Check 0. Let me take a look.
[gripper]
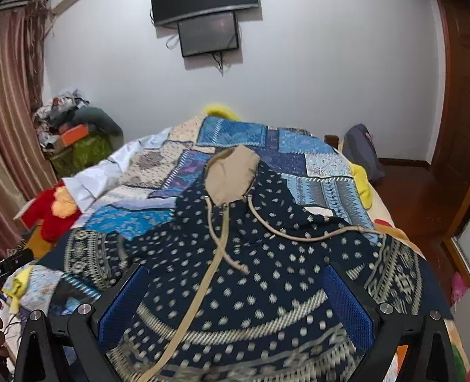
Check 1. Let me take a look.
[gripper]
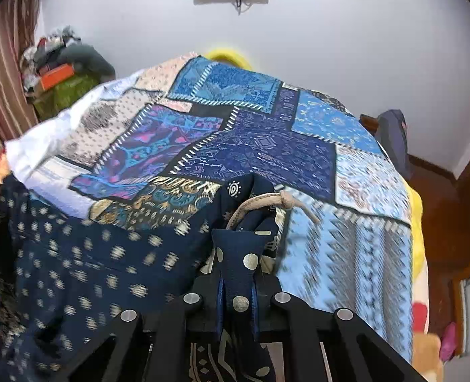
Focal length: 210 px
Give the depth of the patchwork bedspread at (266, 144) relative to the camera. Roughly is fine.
30 cm

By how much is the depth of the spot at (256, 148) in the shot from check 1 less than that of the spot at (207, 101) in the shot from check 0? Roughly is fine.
117 cm

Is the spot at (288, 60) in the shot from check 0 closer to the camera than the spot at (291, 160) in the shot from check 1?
no

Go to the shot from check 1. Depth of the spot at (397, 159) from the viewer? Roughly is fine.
94 cm

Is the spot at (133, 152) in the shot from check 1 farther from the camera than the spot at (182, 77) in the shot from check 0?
no

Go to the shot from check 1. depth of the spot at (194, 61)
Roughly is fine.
48 cm

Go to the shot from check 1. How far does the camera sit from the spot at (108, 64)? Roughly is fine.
110 cm

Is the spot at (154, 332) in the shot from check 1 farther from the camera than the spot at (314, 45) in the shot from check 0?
no

